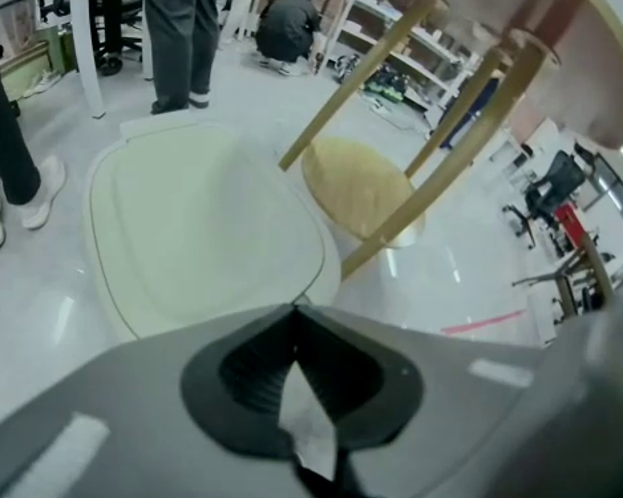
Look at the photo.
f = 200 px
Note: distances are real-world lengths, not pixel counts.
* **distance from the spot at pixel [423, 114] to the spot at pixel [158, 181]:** 3.689 m
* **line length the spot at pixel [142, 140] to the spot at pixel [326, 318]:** 0.253 m
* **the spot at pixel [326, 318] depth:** 0.102 m
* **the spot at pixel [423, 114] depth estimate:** 2.544 m
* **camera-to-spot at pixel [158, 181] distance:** 0.159 m
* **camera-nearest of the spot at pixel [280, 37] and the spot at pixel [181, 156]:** the spot at pixel [181, 156]
